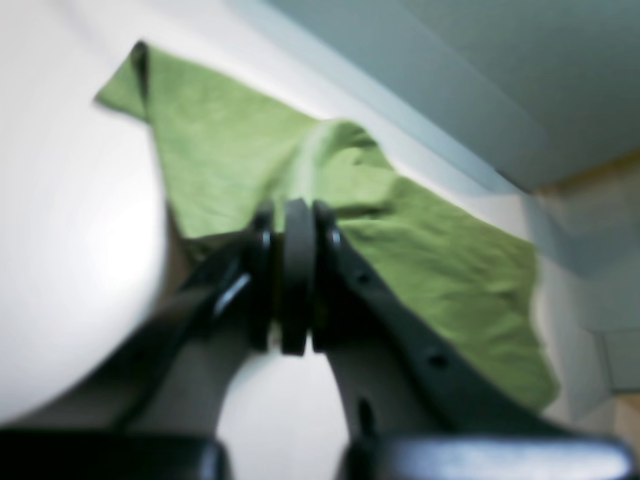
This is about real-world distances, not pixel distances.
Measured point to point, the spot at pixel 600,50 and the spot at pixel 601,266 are 0.397 m apart.
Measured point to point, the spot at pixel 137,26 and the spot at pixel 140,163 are 0.160 m apart.
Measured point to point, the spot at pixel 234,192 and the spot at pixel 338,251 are 0.236 m apart.
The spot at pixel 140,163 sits 0.288 m from the camera.
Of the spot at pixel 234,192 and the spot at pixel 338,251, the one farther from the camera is the spot at pixel 234,192.
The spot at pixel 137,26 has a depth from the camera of 0.341 m.
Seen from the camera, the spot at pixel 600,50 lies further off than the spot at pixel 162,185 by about 0.191 m.
